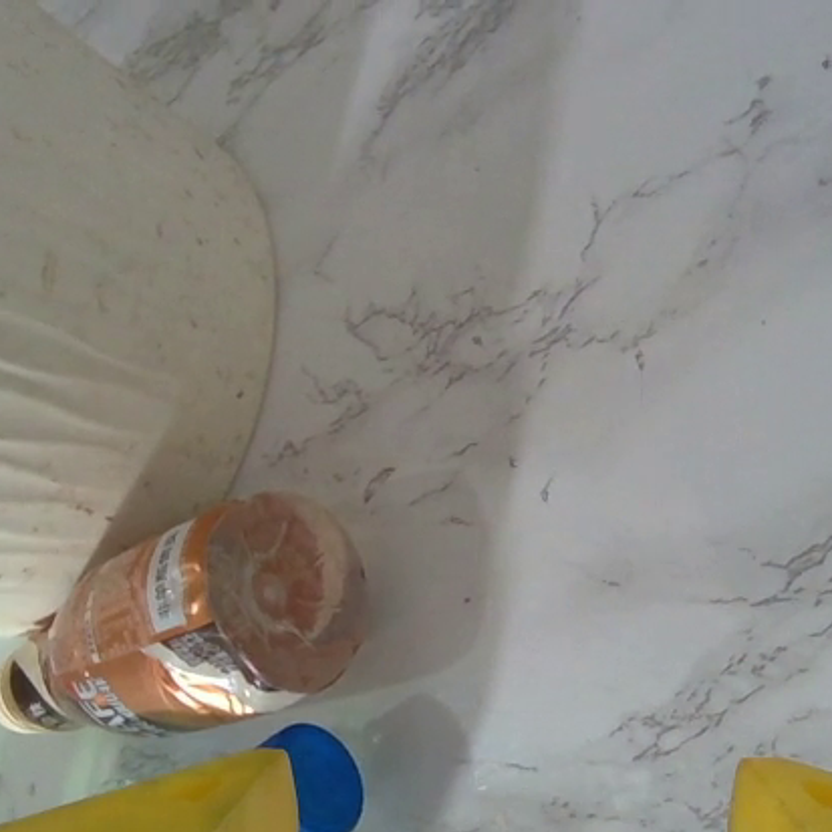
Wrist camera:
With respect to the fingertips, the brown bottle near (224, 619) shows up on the left side of the frame.
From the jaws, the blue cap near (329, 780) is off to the left as seen in the photo.
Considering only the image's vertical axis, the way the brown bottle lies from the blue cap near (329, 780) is up.
